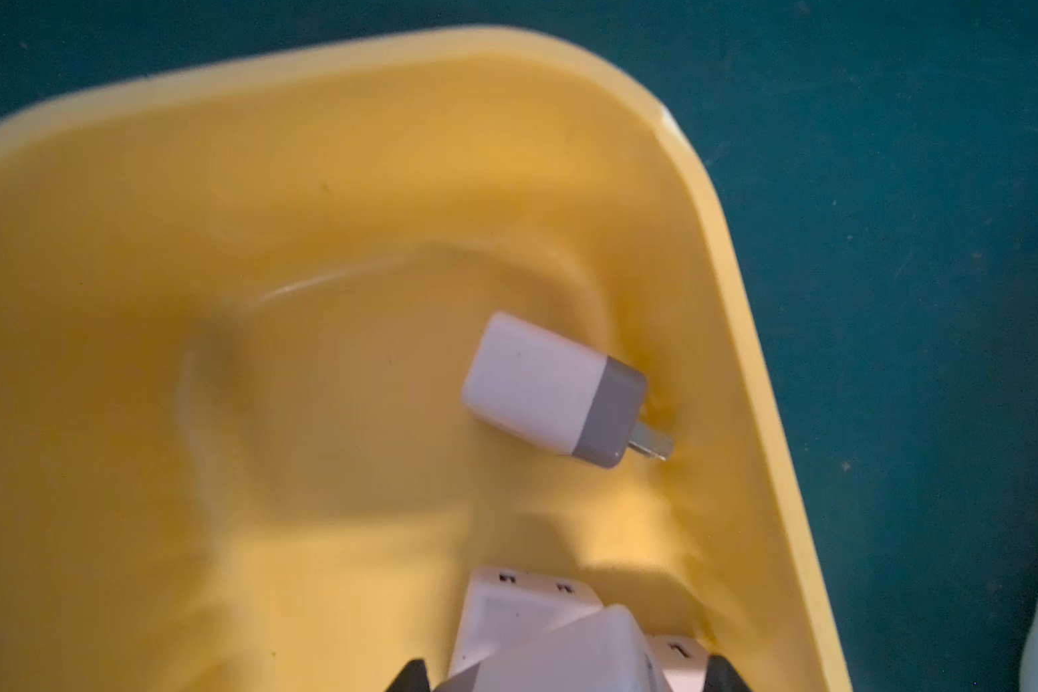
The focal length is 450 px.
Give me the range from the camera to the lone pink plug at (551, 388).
About 122 millimetres.
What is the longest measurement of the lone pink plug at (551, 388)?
About 65 millimetres.
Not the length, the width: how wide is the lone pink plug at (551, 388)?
About 28 millimetres.
